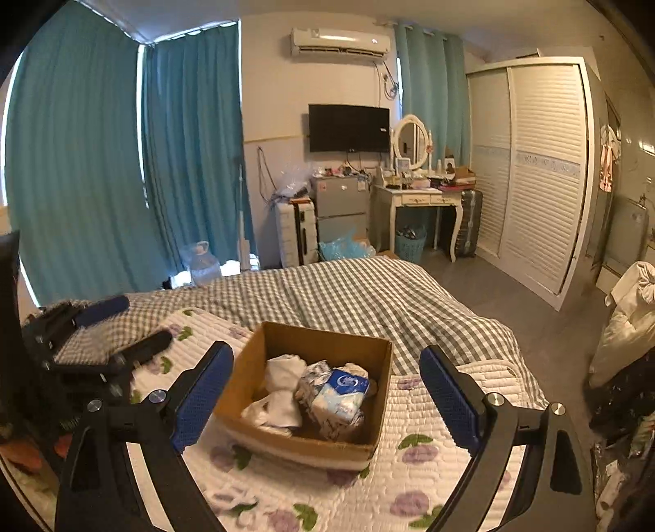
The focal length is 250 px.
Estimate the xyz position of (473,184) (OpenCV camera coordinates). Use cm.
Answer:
(134.7, -82.8, 193.6)

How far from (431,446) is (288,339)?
0.284 metres

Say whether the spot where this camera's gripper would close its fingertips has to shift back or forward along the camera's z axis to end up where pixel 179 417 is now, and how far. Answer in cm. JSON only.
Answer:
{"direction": "back", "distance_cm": 6.2}

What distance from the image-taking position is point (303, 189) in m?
1.801

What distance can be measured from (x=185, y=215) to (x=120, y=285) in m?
0.954

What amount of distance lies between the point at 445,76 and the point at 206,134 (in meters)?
2.333

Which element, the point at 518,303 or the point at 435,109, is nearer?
the point at 518,303

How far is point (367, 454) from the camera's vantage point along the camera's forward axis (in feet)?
0.747

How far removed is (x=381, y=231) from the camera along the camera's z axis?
213.0 centimetres

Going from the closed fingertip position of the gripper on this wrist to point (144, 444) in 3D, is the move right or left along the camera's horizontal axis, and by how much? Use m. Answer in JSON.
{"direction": "left", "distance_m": 0.058}

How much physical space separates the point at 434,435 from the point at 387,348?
158mm

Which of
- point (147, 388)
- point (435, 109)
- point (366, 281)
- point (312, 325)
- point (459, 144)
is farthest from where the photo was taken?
point (459, 144)

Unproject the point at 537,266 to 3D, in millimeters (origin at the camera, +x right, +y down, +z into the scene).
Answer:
(1779, -66, 1586)

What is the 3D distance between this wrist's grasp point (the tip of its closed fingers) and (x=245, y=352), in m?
0.275

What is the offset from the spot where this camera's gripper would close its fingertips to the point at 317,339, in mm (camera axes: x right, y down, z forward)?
(-17, 68, 270)

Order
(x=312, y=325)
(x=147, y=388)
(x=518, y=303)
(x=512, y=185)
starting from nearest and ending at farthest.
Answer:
(x=147, y=388), (x=312, y=325), (x=518, y=303), (x=512, y=185)

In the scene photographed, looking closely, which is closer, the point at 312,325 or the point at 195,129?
the point at 312,325

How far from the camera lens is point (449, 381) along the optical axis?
0.286 feet

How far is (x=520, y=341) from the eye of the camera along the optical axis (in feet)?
3.993

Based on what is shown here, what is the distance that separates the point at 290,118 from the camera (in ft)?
5.939

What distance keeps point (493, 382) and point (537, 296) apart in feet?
6.596

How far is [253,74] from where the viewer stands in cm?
156.9

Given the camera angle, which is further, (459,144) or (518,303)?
(459,144)

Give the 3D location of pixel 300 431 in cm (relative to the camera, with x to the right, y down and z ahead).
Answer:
(-3.9, 23.7, 32.7)

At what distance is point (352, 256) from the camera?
1.659 meters

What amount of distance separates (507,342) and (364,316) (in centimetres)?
31.4

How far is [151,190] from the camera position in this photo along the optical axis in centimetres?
174.6
